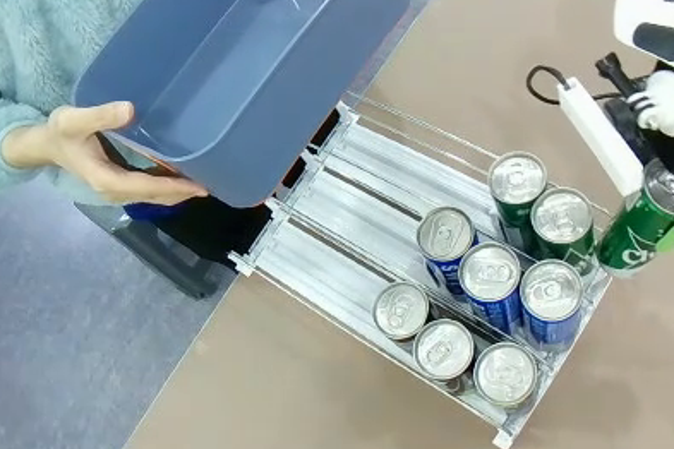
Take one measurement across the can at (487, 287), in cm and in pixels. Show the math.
Real size ≈ 4.6 cm
Endpoints: (462, 287), (517, 287)
Size in the image = 517 − 462 = 55 px
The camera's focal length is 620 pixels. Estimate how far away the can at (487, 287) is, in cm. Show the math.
Depth = focal length × real size / size in the image = 620 × 4.6 / 55 = 51.9 cm
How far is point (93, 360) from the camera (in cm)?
189.8
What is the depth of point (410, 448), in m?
0.614
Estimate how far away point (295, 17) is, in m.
0.561
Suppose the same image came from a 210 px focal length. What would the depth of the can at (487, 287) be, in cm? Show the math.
Depth = focal length × real size / size in the image = 210 × 4.6 / 55 = 17.6 cm
